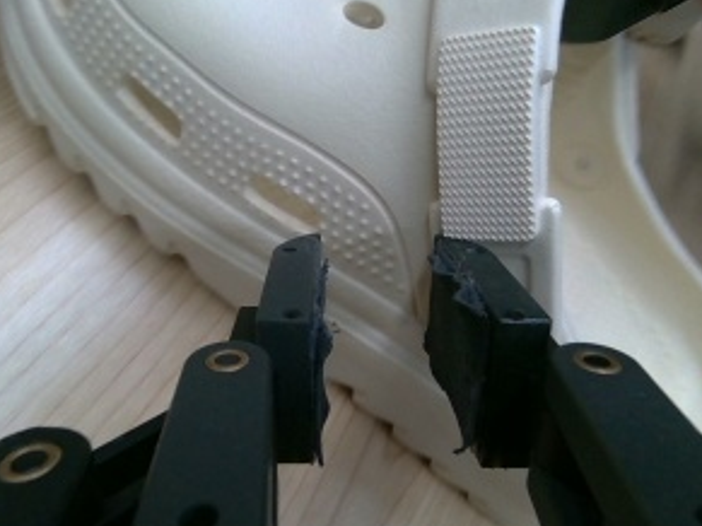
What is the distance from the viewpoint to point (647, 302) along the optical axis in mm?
161

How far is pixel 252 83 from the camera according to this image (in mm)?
108

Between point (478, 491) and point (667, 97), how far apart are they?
11.16 inches

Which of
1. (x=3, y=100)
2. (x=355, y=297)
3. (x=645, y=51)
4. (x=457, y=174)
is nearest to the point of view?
(x=457, y=174)

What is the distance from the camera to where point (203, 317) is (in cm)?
14.3

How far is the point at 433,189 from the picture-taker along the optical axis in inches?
4.11

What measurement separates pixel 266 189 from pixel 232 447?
0.239 feet

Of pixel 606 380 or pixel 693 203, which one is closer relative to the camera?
pixel 606 380

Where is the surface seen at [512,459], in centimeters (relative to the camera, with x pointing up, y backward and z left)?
(-3.0, -8.0, -2.4)

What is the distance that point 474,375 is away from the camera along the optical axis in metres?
0.078

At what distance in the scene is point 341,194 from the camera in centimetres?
11.1

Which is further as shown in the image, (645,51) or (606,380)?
(645,51)

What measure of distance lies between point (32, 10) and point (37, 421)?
0.326 feet

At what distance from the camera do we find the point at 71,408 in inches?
4.69

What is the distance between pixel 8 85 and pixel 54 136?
0.025m

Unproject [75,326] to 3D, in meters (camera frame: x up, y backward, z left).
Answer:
(-0.016, -0.127, 0.069)

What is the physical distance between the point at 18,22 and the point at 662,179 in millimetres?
293

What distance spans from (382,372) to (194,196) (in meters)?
0.060

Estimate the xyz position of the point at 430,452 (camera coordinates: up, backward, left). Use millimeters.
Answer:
(-54, -148, -22)

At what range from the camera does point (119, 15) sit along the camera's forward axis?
0.359 feet

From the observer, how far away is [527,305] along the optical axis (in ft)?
0.253

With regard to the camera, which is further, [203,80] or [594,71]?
[594,71]

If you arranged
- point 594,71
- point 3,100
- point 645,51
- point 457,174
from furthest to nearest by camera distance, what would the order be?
point 645,51 > point 594,71 > point 3,100 > point 457,174
